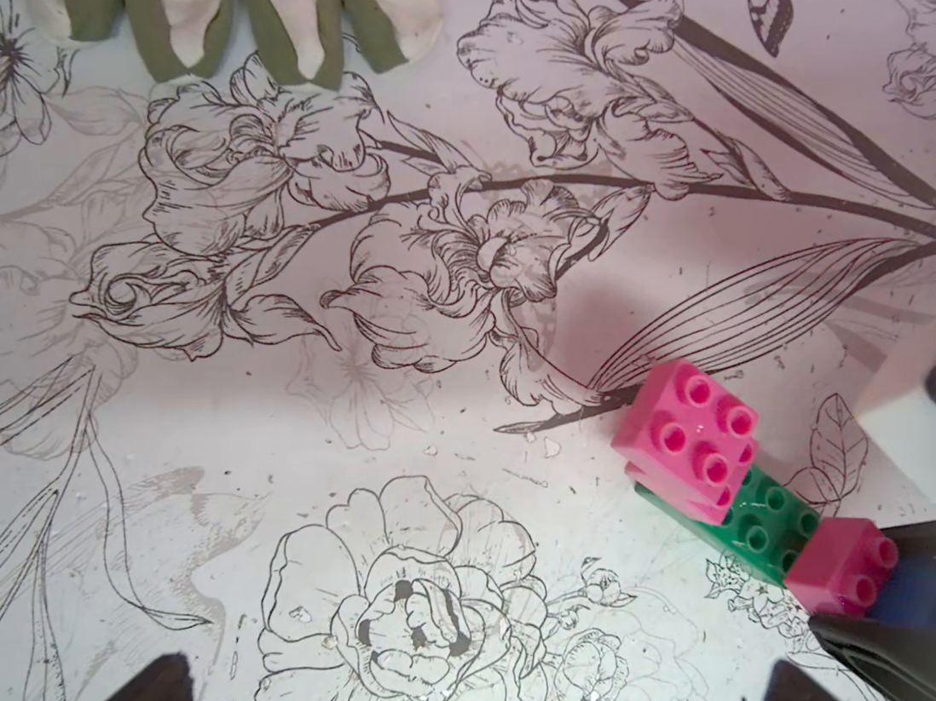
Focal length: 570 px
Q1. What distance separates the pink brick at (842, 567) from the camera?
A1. 18.9 cm

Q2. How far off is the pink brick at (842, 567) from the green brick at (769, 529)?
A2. 2.6 cm

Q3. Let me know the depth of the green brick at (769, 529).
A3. 20.9 cm

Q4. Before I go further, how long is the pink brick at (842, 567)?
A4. 3.5 cm

